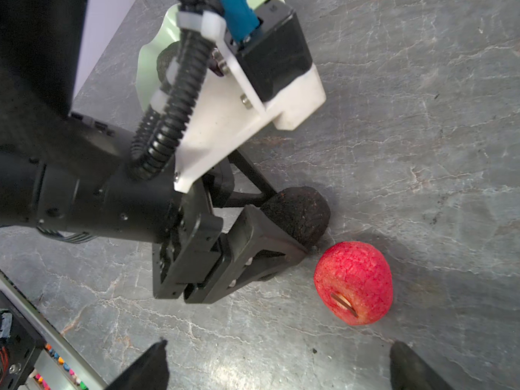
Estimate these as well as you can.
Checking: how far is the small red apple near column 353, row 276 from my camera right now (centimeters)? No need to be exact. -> 16cm
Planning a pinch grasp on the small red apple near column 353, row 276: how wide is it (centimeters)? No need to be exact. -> 5cm
